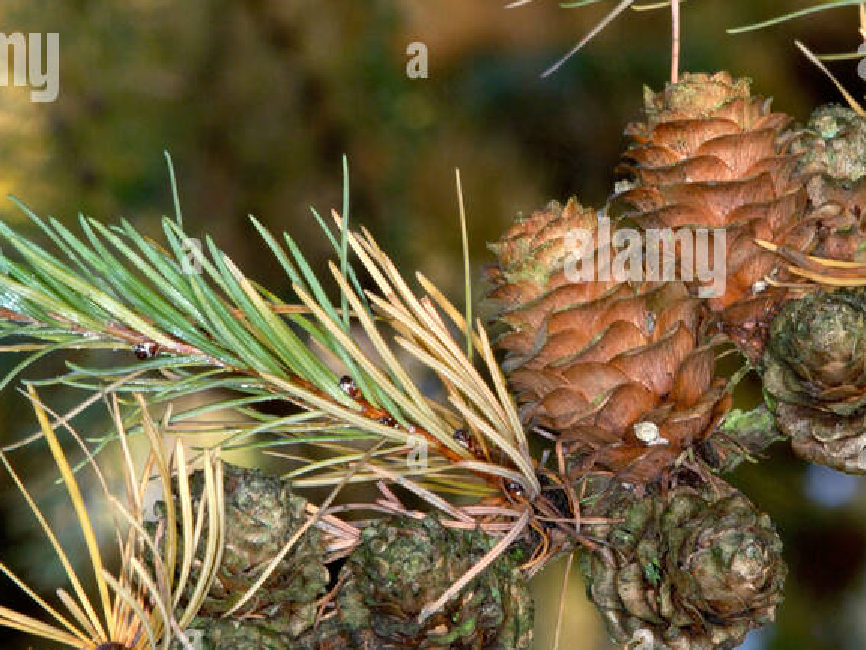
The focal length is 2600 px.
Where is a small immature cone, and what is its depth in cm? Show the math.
Position in the image: (603, 346)
Edge pixels: (510, 226), (684, 453)
Size in the image = √((684 - 510)² + (453 - 226)²) = 286 px
Actual size ≈ 3.1 cm
Depth = focal length × actual size / size in the image = 2600 × 3.1 / 286 = 28.2 cm
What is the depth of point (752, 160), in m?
0.283
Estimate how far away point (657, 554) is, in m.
0.276
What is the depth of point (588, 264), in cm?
27.8
